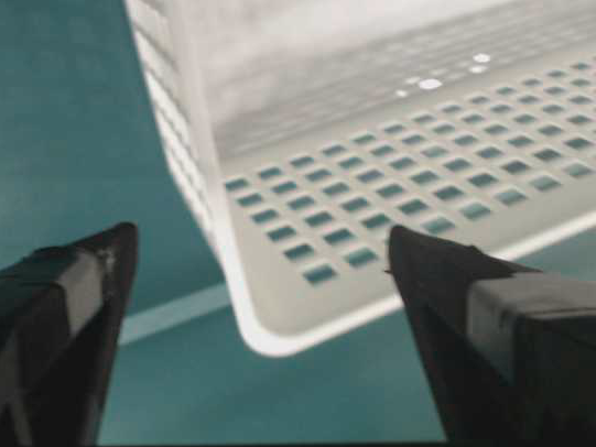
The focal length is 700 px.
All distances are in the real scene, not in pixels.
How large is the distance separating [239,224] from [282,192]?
28 mm

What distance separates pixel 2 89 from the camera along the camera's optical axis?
27.1cm

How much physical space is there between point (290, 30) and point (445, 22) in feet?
0.270

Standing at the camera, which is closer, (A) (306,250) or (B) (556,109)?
(A) (306,250)

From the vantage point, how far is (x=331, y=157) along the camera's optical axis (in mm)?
308

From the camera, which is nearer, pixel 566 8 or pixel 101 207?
pixel 101 207

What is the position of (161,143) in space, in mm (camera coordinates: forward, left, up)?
(305, 60, 35)

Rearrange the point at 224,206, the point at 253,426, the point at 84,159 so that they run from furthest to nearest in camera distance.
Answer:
the point at 253,426 → the point at 84,159 → the point at 224,206

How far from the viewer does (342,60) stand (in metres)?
0.323

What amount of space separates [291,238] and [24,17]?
0.134 meters

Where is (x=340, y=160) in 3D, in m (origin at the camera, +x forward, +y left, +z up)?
(0.305, -0.019, 0.028)

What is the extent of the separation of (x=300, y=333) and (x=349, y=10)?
168 millimetres

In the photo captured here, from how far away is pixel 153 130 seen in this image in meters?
0.301

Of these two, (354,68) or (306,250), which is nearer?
(306,250)

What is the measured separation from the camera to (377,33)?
12.83 inches

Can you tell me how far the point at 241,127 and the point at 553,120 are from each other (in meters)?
0.137

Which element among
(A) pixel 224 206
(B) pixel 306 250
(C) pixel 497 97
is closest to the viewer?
(A) pixel 224 206

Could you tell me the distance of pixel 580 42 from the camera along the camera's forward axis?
372 millimetres

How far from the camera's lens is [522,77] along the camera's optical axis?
13.83 inches

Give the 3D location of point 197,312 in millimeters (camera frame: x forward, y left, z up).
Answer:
(341, 49, -43)

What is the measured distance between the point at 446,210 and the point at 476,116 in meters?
0.086

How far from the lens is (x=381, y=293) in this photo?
22.2 cm

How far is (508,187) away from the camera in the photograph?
26.6cm
